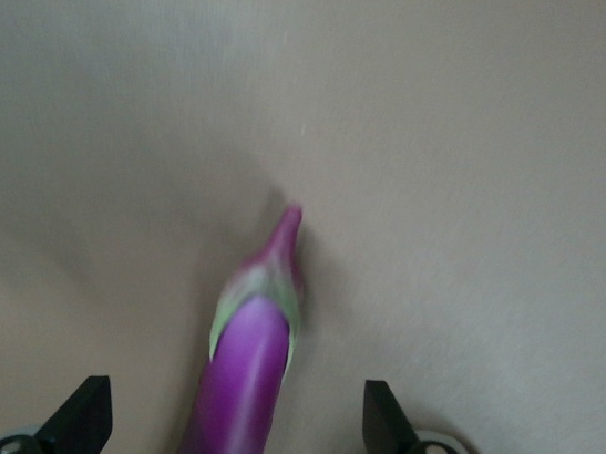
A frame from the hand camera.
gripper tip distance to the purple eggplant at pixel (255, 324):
0.032 m
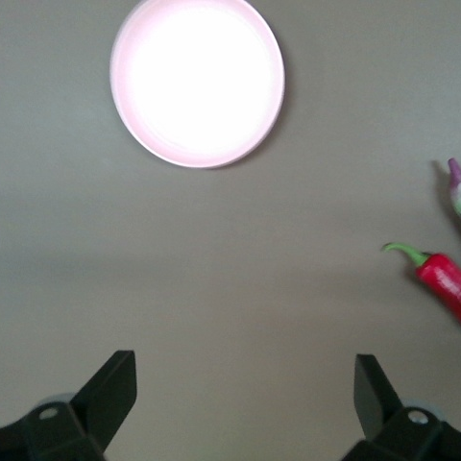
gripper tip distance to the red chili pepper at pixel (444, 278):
0.358 m
